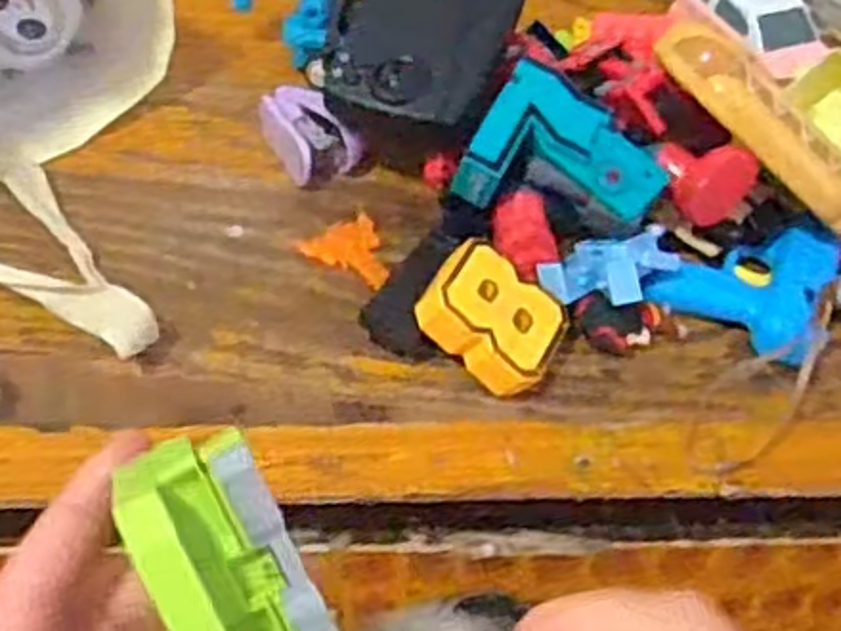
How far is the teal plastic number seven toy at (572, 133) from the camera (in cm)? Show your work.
Endpoints: (482, 116), (650, 210)
Physical size ~ 9.4 cm
Size in the image = sqrt((650 - 482)**2 + (210 - 116)**2) = 193 px
Focal length ~ 1100 px
Distance from the camera = focal length * physical size / size in the image = 1100 * 9.4 / 193 = 53.6 cm
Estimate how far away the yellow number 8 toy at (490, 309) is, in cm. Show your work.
Endpoints: (434, 275), (548, 371)
Physical size ~ 6.7 cm
Size in the image = sqrt((548 - 434)**2 + (371 - 275)**2) = 149 px
Distance from the camera = focal length * physical size / size in the image = 1100 * 6.7 / 149 = 49.5 cm
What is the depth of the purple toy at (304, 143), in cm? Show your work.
Endpoints: (278, 86), (336, 178)
Physical size ~ 5.9 cm
Size in the image = sqrt((336 - 278)**2 + (178 - 86)**2) = 109 px
Distance from the camera = focal length * physical size / size in the image = 1100 * 5.9 / 109 = 59.5 cm
